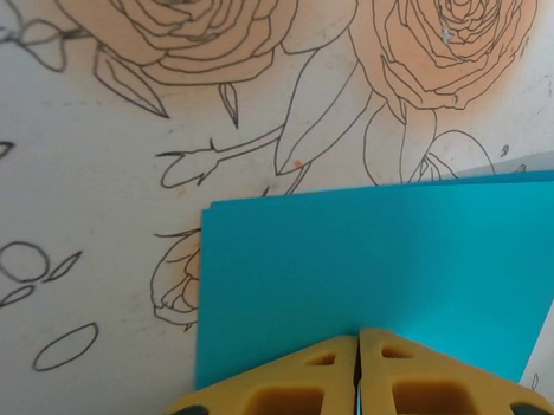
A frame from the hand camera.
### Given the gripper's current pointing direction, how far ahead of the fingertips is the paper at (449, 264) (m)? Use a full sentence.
The fingertips would draw even with the paper at (449, 264) after a forward move of 0.010 m.

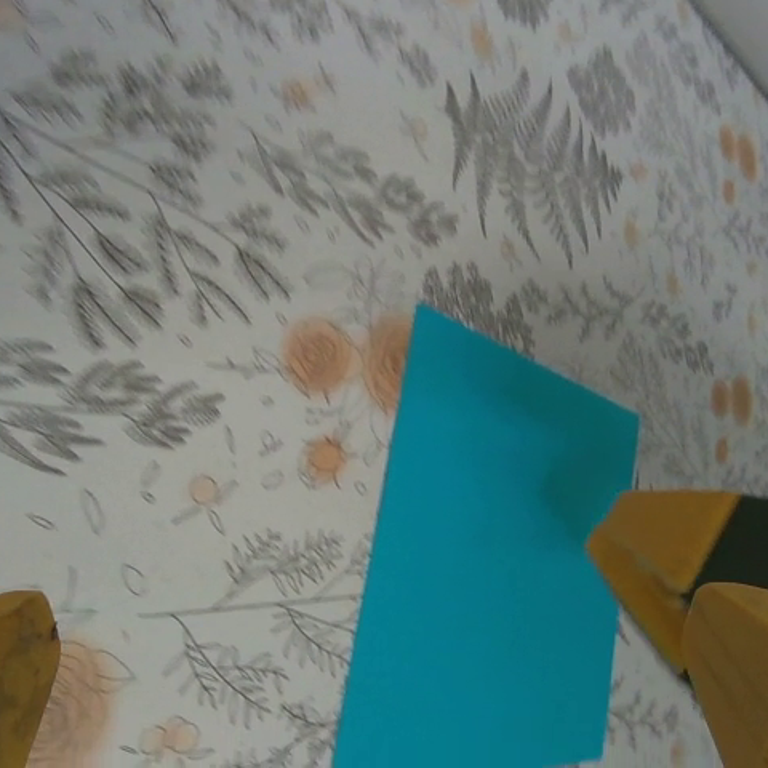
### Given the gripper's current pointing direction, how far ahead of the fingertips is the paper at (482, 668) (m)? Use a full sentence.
The fingertips would draw even with the paper at (482, 668) after a forward move of 0.134 m.

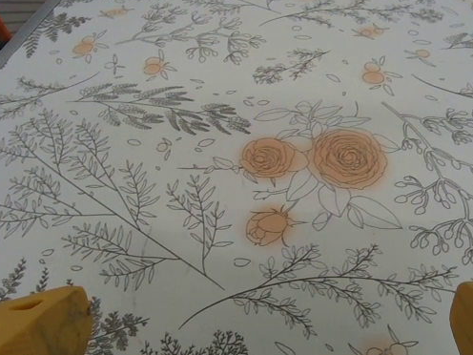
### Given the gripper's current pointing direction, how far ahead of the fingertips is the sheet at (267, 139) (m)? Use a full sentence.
The fingertips would draw even with the sheet at (267, 139) after a forward move of 0.121 m.

